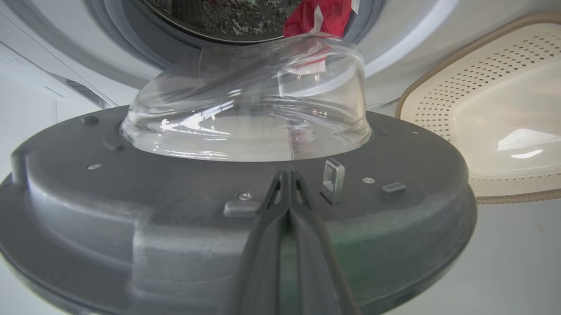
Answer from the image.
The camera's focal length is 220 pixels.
Question: Determine the distance from the point at (160,61) to the point at (107,32).
(A) 0.068 m
(B) 0.042 m
Answer: (A) 0.068 m

Question: how far the point at (490,141) from the point at (482,128)
(A) 0.059 m
(B) 0.028 m
Answer: (B) 0.028 m

Question: ok so the point at (170,12) and the point at (152,21), which one is further away from the camera in this shot
(A) the point at (152,21)
(B) the point at (170,12)
Answer: (B) the point at (170,12)

Question: Judge whether the point at (482,128) lies more than 0.2 m away from the camera.
(A) Yes
(B) No
Answer: (A) Yes

